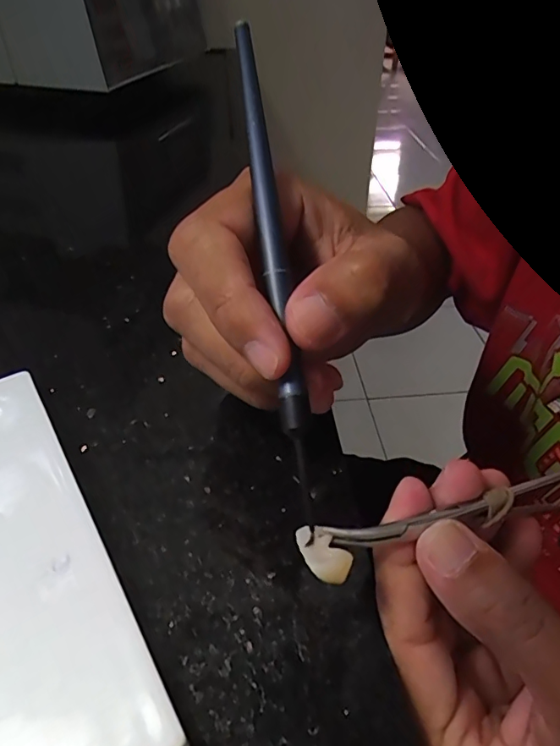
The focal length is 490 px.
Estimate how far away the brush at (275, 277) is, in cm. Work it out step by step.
Edges: (243, 22), (311, 531)
Real size across the line of sight ~ 15.1 cm
Apparent size = sqrt((311 - 243)**2 + (531 - 22)**2) = 514 px
Depth = focal length * real size / apparent size = 490 * 15.1 / 514 = 14.4 cm
